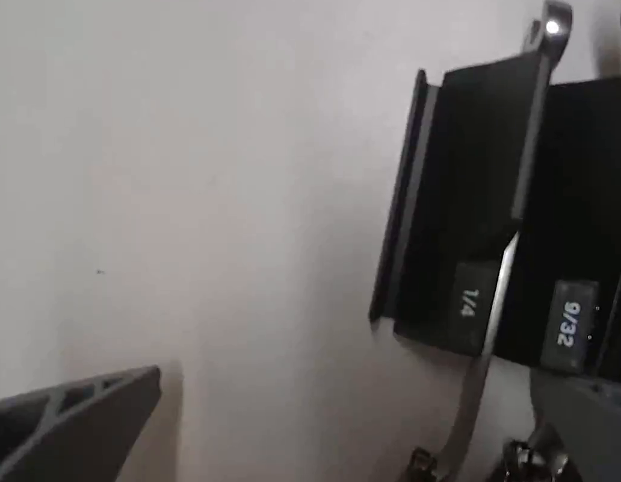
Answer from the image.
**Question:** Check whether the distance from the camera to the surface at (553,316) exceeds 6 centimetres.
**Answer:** Yep

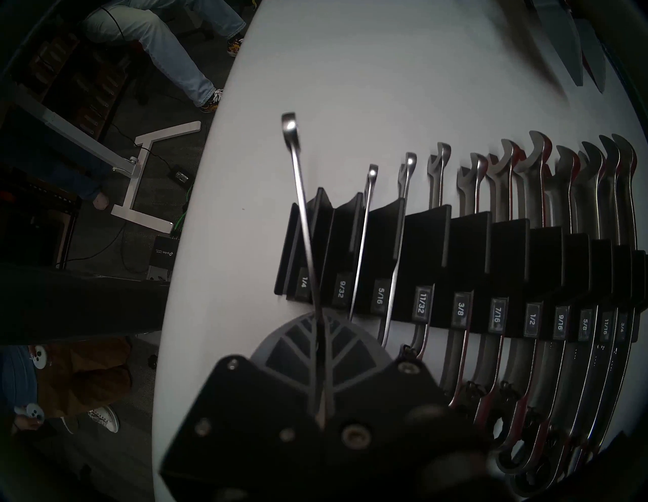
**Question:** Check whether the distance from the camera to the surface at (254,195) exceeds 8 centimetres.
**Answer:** Yep

